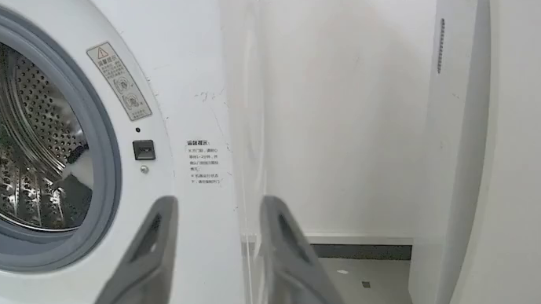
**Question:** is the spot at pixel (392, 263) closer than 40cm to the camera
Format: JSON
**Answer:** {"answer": false}

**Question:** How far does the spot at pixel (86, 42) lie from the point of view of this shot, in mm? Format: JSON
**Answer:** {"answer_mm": 364}

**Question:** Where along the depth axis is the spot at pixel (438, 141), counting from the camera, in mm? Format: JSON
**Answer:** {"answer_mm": 650}

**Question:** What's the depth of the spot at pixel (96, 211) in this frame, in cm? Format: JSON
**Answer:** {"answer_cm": 41.5}

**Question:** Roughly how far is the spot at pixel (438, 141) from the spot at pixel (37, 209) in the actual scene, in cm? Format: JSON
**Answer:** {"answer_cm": 64.3}

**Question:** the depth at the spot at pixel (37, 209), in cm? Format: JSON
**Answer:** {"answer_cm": 56.0}

